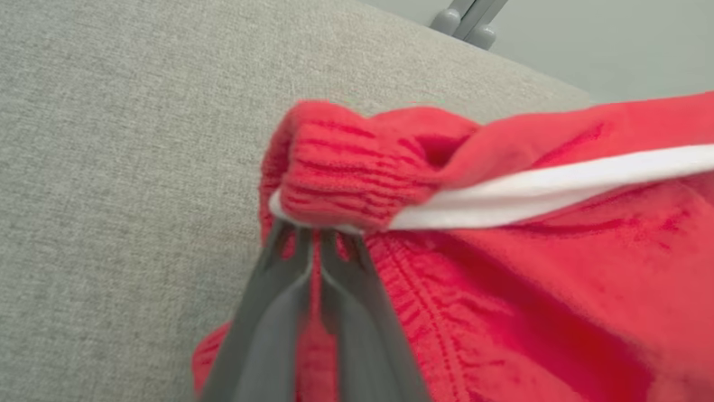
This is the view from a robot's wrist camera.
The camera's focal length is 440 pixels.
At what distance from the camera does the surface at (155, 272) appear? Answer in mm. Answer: 132 millimetres.
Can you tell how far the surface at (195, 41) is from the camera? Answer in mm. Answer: 199 millimetres.
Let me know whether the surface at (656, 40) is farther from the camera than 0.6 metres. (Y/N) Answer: Y.
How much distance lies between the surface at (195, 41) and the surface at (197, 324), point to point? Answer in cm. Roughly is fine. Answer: 14 centimetres.
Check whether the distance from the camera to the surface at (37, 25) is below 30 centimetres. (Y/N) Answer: Y.
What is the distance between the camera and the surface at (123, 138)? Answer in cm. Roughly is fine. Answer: 15 centimetres.
